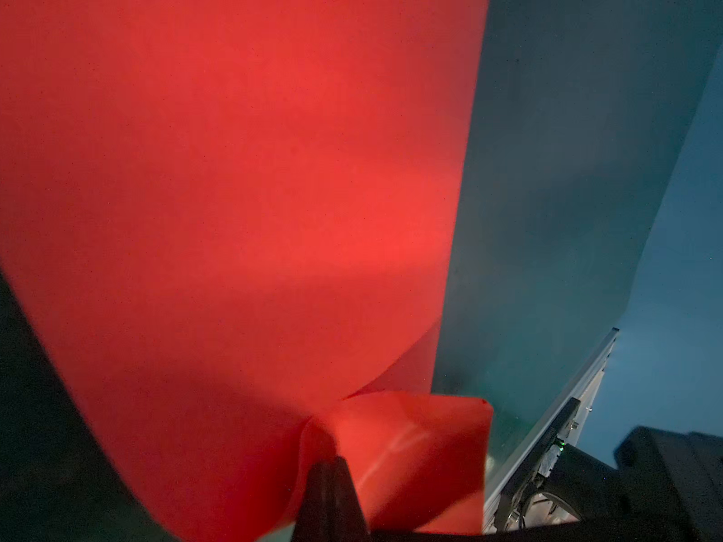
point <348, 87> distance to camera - 6 cm
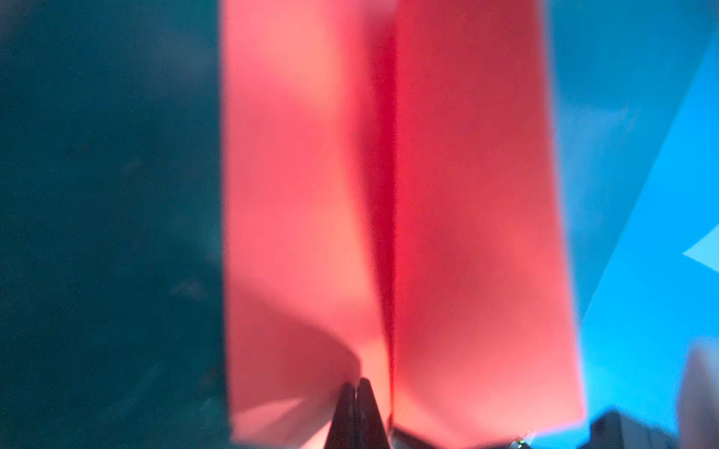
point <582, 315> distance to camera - 47 cm
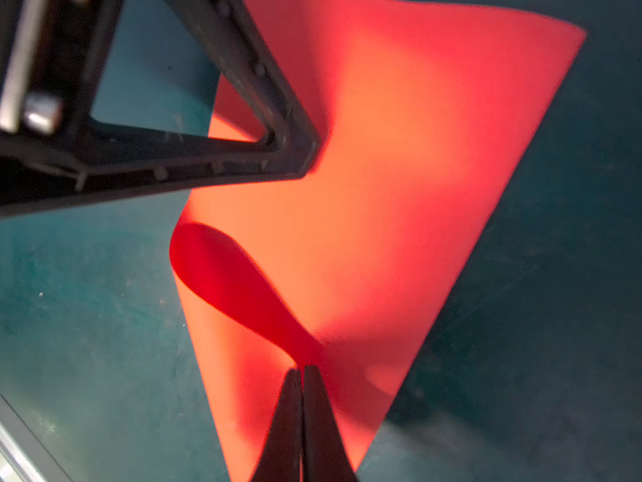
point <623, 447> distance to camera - 9 cm
